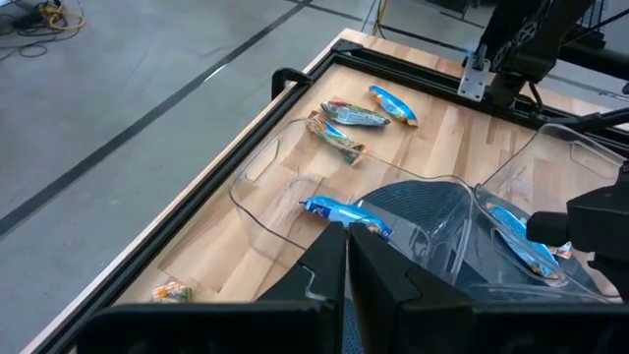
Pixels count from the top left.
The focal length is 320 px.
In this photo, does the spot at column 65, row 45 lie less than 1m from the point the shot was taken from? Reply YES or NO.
NO
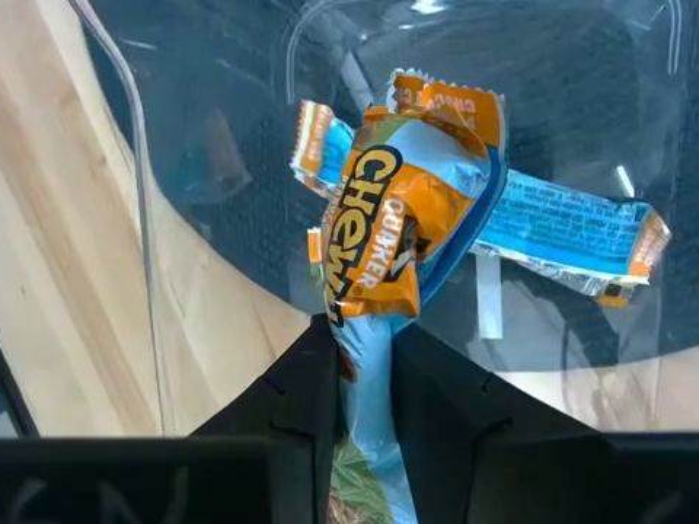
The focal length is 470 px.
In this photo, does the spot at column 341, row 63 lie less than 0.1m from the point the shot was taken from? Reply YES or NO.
NO
